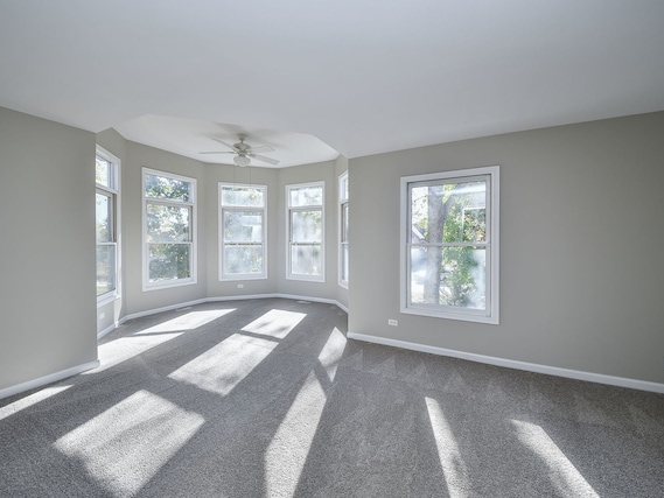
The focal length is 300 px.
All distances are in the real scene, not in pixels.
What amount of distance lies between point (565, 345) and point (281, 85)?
361cm

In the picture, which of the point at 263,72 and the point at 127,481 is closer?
the point at 127,481

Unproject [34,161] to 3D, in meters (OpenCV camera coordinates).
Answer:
(-2.73, -0.80, 2.72)

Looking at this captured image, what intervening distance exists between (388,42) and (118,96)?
217 centimetres

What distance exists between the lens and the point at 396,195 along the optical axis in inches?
154

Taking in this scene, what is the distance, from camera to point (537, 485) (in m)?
1.73

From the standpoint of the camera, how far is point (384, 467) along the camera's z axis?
1839 millimetres

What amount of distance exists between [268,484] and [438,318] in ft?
8.60

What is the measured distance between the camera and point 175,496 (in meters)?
1.60

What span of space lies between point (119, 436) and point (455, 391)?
270 centimetres

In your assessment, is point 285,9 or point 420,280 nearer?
point 285,9

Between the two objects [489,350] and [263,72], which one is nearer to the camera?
[263,72]

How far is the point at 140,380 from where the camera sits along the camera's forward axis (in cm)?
288

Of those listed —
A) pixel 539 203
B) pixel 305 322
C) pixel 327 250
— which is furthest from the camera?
pixel 327 250

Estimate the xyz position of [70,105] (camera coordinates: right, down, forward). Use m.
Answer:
(-2.25, -1.23, 2.56)

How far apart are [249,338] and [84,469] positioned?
2341 mm

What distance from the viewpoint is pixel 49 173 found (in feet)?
9.24

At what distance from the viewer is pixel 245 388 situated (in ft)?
9.03

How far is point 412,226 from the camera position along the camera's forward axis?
154 inches

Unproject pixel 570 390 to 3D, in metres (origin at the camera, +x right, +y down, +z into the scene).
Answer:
(2.18, 1.30, 2.81)

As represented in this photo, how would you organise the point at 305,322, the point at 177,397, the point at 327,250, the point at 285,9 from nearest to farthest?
the point at 285,9 < the point at 177,397 < the point at 305,322 < the point at 327,250

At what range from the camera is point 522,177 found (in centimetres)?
323

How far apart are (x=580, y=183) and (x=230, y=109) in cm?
343
